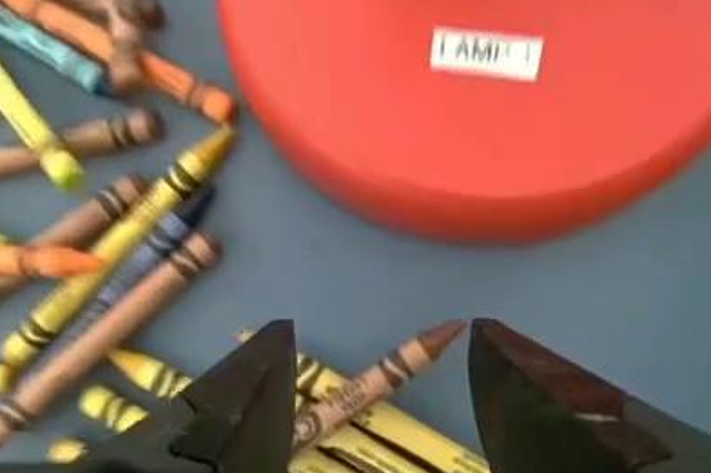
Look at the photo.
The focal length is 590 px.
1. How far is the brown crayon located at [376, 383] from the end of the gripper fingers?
The brown crayon located at [376, 383] sits 1.8 inches from the gripper's fingertips.
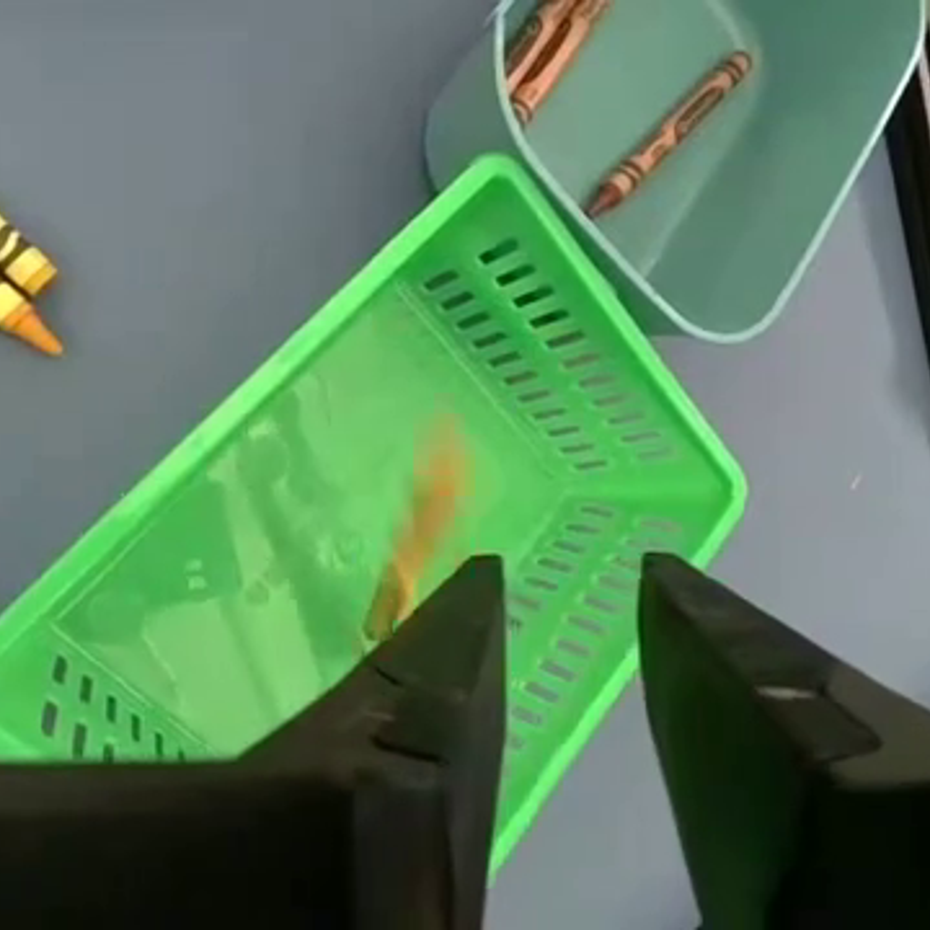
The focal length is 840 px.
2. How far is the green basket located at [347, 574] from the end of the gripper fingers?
The green basket located at [347, 574] sits 5.0 inches from the gripper's fingertips.
